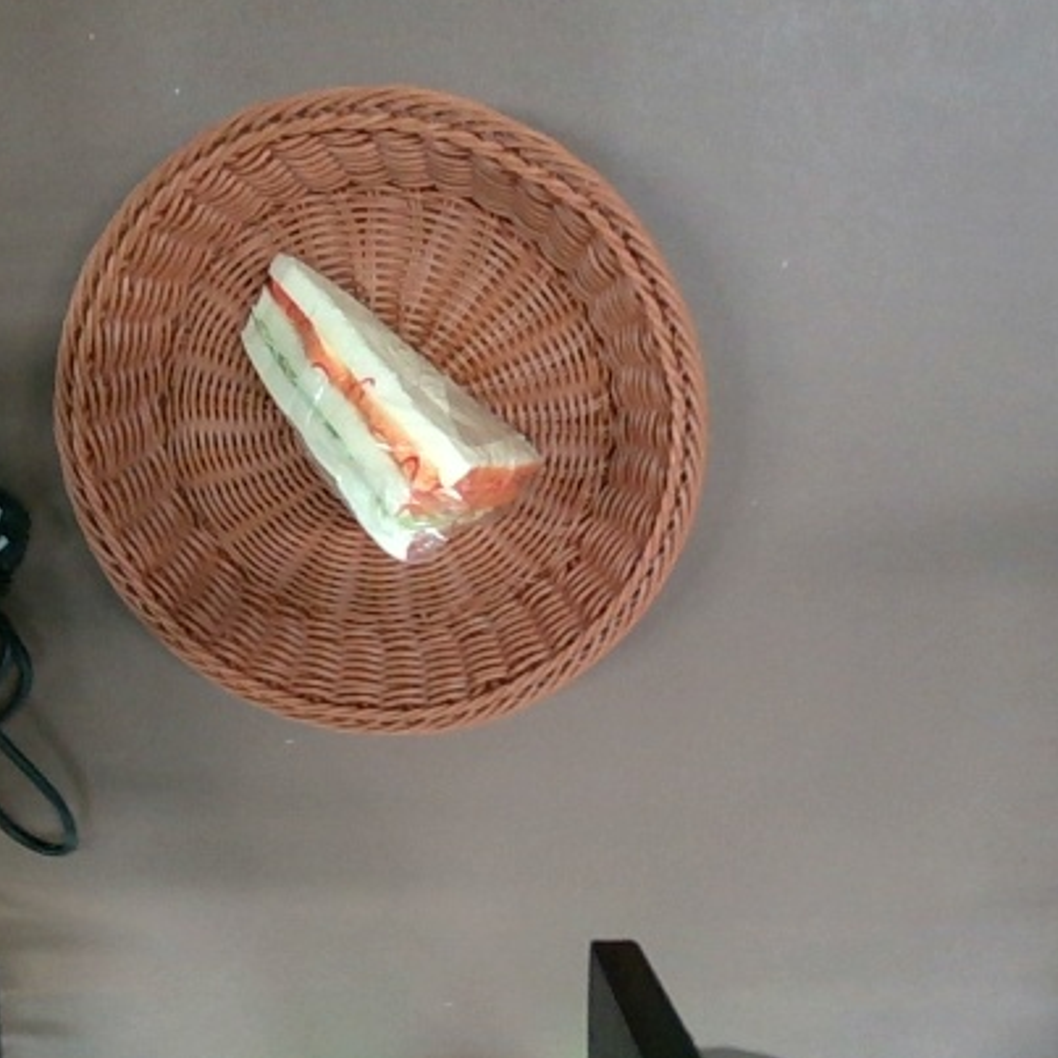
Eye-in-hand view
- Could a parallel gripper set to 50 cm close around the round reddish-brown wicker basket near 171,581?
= Yes.
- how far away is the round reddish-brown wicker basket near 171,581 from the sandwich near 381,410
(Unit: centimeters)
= 15.5
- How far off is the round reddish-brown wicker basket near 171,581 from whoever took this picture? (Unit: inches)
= 19.5
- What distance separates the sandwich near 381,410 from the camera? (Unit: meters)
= 0.405
